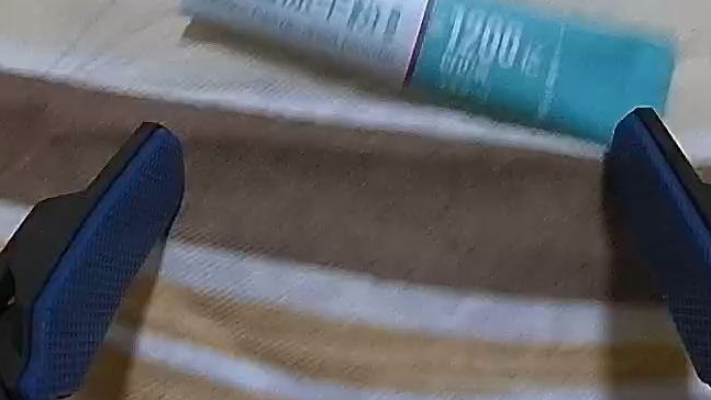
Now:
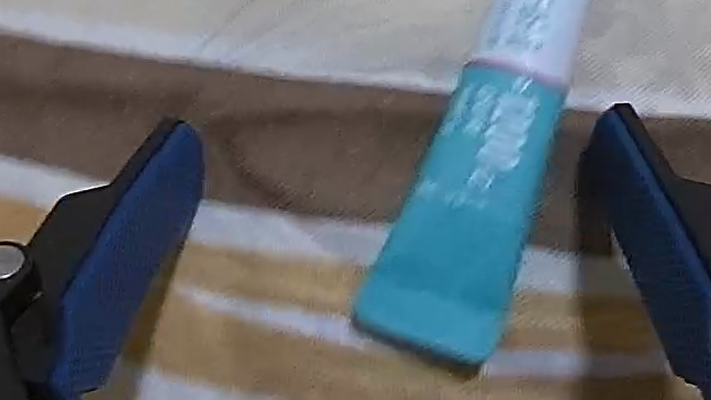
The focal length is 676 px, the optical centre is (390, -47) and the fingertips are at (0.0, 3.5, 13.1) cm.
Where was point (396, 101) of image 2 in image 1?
[222, 122]
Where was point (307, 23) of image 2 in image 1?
[149, 38]
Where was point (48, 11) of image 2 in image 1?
out of view
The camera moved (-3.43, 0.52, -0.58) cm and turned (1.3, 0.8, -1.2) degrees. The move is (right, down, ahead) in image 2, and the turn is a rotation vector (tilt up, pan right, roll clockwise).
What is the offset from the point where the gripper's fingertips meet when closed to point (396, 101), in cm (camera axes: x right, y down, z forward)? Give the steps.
Match in image 1: (222, 122)
Lens distortion: small
Without the rotation = (222, 122) rotated by (-1.3, -0.8, 1.2) degrees = (207, 135)
Parallax in x = 207 - 396 = -189 px
Pixels from centre = 207 - 390 = -183 px
Depth = (focal length * move right - pixels from centre * move ahead) / parallax = (676 * (-3.43) - (-183) * (-0.58)) / (-189) = (-2318.68 - 106.14) / (-189) = -2424.82 / (-189) = 12.8 cm
Right of the camera = (x - centre x) * depth / focal length = (396 - 390) * 12.8 / 676 = 0.1 cm
Down from the camera = (y - centre y) * depth / focal length = (101 - (-47)) * 12.8 / 676 = 2.8 cm
From the fingertips = (right, down, depth) - fingertips = (0.1, 2.8, 12.8) - (0.0, 3.5, 13.1) = (0.1, -0.7, -0.3) cm
If I closed now, would that point be between the fingertips? yes
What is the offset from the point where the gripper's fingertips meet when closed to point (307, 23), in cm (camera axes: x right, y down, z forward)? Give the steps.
Match in image 1: (149, 38)
Lens distortion: small
Without the rotation = (149, 38) rotated by (-1.3, -0.8, 1.2) degrees = (136, 49)
Parallax in x = 136 - 307 = -171 px
Pixels from centre = 136 - 390 = -254 px
Depth = (focal length * move right - pixels from centre * move ahead) / parallax = (676 * (-3.43) - (-254) * (-0.58)) / (-171) = (-2318.68 - 147.32) / (-171) = -2466 / (-171) = 14.4 cm
Right of the camera = (x - centre x) * depth / focal length = (307 - 390) * 14.4 / 676 = -1.8 cm
Down from the camera = (y - centre y) * depth / focal length = (23 - (-47)) * 14.4 / 676 = 1.5 cm
From the fingertips = (right, down, depth) - fingertips = (-1.8, 1.5, 14.4) - (0.0, 3.5, 13.1) = (-1.8, -2.0, 1.3) cm
If I closed now, would that point be between the fingertips? no
